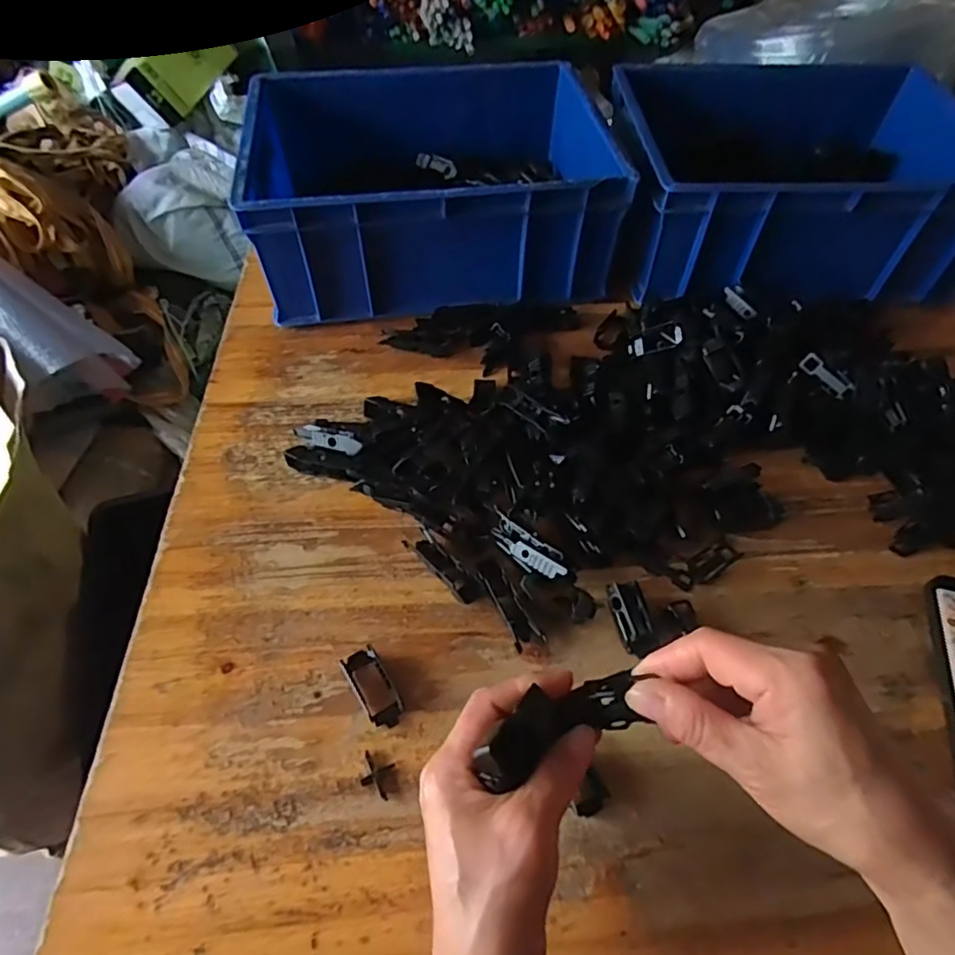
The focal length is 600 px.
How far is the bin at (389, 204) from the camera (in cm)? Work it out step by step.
Edge pixels: (230, 204), (637, 181)
Physical span ≈ 41.5 cm
Span in pixels = √((637 − 230)² + (204 − 181)²) = 408 px
Depth = focal length × physical span ÷ span in pixels = 600 × 41.5 ÷ 408 = 61.0 cm
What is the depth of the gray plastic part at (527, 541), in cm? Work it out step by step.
Edge pixels: (493, 527), (567, 578)
Physical span ≈ 6.1 cm
Span in pixels = √((567 − 493)² + (578 − 527)²) = 90 px
Depth = focal length × physical span ÷ span in pixels = 600 × 6.1 ÷ 90 = 40.7 cm
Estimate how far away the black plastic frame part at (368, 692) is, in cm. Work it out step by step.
Edge pixels: (354, 652), (394, 727)
Physical span ≈ 5.2 cm
Span in pixels = √((394 − 354)² + (727 − 652)²) = 85 px
Depth = focal length × physical span ÷ span in pixels = 600 × 5.2 ÷ 85 = 36.7 cm
